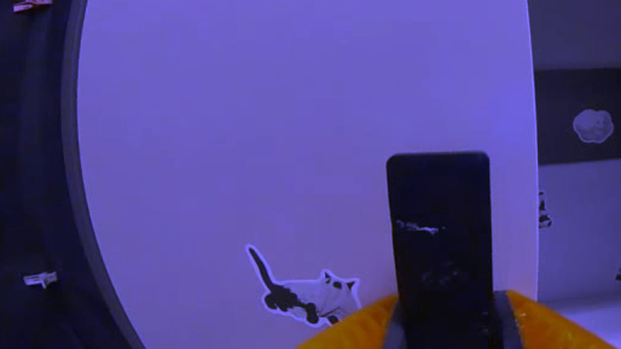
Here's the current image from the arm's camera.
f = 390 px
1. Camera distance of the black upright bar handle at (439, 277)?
~4.5in
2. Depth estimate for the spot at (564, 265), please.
~15.6in
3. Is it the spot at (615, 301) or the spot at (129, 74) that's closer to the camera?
the spot at (129, 74)
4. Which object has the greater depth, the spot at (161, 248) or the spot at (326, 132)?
the spot at (161, 248)
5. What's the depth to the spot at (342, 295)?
~6.6in
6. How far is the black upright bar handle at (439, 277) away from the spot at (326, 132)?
~3.0in
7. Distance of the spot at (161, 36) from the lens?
~7.1in
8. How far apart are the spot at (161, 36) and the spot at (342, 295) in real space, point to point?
~6.5in
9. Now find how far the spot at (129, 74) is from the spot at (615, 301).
~22.1in
